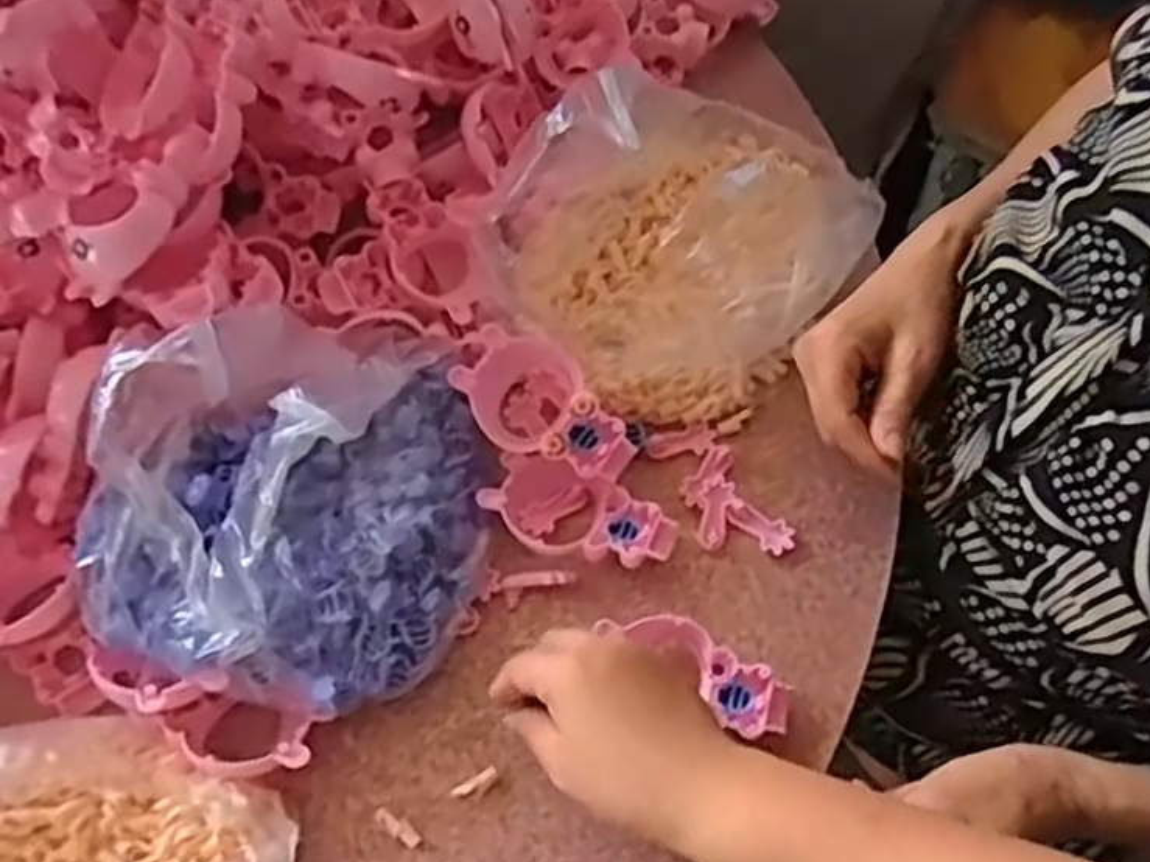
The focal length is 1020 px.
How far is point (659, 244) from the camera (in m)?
0.572
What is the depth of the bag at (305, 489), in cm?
48.9
